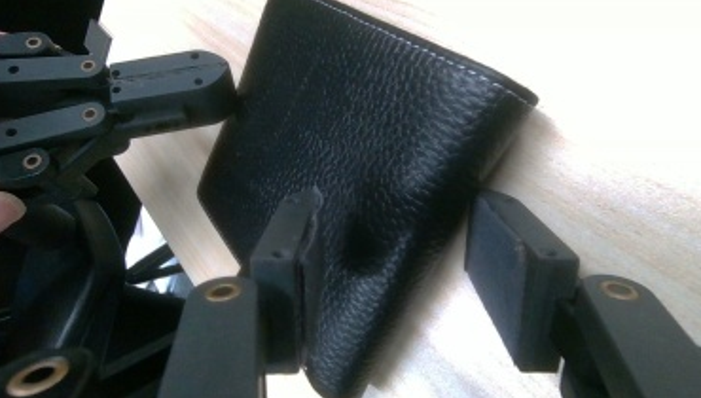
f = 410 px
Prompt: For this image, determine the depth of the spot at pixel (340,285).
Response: 0.107 meters

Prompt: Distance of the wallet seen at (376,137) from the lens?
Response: 0.099 meters

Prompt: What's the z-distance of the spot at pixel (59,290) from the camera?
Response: 0.223 meters

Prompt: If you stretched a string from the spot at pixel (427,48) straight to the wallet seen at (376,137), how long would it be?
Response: 0.023 meters

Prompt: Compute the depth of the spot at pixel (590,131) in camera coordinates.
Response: 0.093 meters

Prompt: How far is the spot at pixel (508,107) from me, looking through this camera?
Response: 0.082 meters

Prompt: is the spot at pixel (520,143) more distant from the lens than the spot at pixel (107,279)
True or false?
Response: false

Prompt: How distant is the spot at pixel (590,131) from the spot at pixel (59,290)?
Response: 0.256 meters

